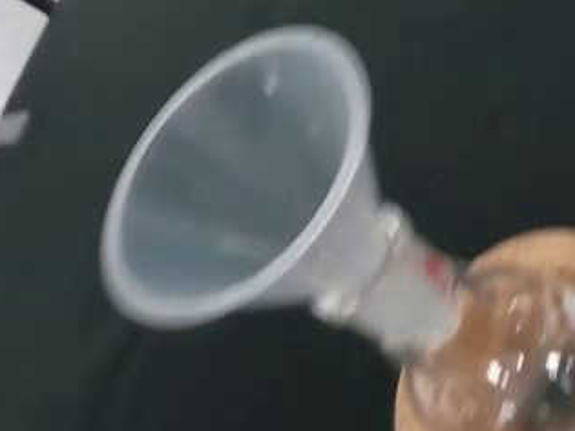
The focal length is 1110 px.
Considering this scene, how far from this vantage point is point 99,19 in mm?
644

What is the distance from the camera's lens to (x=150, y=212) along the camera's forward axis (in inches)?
9.01

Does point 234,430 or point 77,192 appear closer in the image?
point 234,430

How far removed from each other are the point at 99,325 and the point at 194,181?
25.6 cm

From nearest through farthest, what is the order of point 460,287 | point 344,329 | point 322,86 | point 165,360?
point 322,86 < point 460,287 < point 344,329 < point 165,360

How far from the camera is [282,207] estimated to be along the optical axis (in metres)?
0.238

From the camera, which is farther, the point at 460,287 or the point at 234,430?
the point at 234,430

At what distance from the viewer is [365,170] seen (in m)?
0.192

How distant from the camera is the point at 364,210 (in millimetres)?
198

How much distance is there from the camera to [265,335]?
0.394m

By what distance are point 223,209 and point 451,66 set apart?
0.179 meters

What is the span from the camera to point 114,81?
590 mm

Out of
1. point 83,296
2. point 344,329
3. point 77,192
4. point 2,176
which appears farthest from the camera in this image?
point 2,176

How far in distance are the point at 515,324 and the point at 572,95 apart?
12.1cm

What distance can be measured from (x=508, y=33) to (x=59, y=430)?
237mm

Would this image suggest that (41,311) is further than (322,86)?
Yes

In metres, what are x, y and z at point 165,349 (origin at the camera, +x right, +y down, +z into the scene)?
(-0.046, 0.051, 0.435)

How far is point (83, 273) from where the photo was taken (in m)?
0.511

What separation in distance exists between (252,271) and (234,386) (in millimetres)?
173

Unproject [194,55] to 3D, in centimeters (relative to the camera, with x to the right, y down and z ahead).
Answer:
(-4.4, -7.7, 53.8)

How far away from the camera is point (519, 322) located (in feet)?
0.796

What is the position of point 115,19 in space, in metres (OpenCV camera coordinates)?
(-0.094, -0.109, 0.629)

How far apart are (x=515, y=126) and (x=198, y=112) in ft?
0.496
